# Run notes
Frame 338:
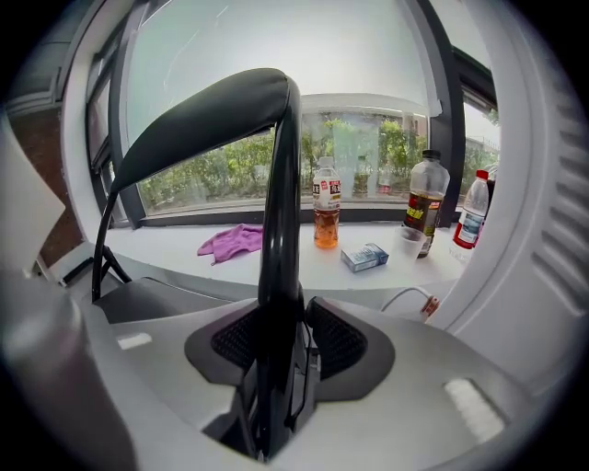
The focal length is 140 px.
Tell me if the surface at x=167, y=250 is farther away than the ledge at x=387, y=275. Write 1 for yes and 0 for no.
1
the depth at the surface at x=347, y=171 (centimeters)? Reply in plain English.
Roughly 46.2 centimetres from the viewpoint.
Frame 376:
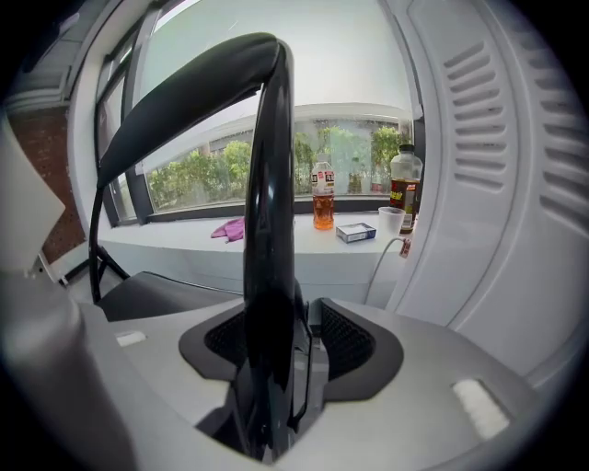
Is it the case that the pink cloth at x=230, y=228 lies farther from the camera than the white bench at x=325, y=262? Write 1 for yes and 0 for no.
1
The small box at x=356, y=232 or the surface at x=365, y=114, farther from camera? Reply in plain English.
The surface at x=365, y=114 sits farther back.
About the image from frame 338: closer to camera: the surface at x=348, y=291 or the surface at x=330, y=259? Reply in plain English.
The surface at x=348, y=291 is closest.
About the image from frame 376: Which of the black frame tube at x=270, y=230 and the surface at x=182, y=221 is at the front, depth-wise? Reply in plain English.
Should be the black frame tube at x=270, y=230.
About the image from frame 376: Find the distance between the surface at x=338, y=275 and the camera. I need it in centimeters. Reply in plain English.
Maybe 29.2 centimetres.
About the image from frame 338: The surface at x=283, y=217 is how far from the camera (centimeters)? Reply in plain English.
Estimated at 8.4 centimetres.
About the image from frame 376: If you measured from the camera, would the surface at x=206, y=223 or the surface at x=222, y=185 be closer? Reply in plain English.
The surface at x=206, y=223 is the nearer one.
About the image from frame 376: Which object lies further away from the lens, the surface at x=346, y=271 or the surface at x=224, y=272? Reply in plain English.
The surface at x=224, y=272 sits farther back.
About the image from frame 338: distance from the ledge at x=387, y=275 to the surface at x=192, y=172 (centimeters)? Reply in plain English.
Somewhere around 81.7 centimetres.
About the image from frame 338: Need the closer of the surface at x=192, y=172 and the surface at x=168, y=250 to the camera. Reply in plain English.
The surface at x=168, y=250 is closest.
